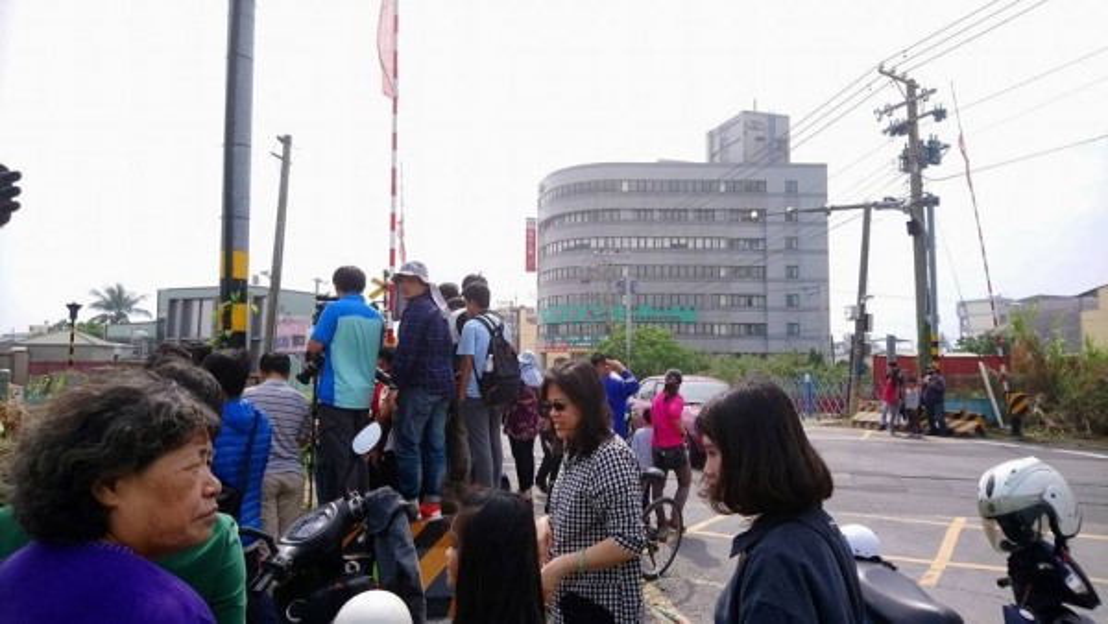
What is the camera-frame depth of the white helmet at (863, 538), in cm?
305.1
